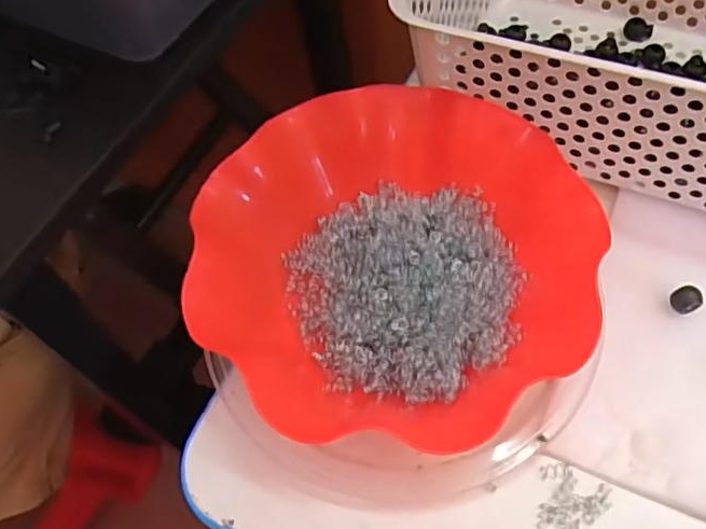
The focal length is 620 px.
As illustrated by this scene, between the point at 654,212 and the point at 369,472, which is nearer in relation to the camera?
the point at 369,472

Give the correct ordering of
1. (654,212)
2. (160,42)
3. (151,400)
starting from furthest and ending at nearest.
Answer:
1. (151,400)
2. (654,212)
3. (160,42)

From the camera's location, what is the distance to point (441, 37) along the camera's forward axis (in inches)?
14.49

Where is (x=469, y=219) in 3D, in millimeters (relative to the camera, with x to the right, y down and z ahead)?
(75, -29, 397)

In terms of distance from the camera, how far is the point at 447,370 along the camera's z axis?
1.103ft

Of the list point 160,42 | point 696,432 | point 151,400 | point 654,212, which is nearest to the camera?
point 696,432

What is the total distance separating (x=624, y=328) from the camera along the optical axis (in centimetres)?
36.5

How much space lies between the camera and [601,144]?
1.269 ft

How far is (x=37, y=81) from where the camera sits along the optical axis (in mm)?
372

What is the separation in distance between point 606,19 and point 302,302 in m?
0.345

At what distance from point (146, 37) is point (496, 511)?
32.2 cm

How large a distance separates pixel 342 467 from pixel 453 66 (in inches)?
9.78

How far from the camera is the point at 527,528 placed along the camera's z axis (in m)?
0.321

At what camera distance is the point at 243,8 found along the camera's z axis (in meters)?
0.444

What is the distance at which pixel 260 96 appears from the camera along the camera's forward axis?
0.588 metres

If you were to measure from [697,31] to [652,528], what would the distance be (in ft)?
1.246

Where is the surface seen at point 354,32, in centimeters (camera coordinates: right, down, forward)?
(0.2, -22.6, 61.0)

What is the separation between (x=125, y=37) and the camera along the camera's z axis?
1.164 feet

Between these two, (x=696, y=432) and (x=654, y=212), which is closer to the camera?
(x=696, y=432)

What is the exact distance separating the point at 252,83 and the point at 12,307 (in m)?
0.320

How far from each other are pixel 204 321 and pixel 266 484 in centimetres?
9.7

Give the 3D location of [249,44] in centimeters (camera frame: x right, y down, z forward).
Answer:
(-9.1, -19.5, 56.1)

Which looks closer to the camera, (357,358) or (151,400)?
(357,358)
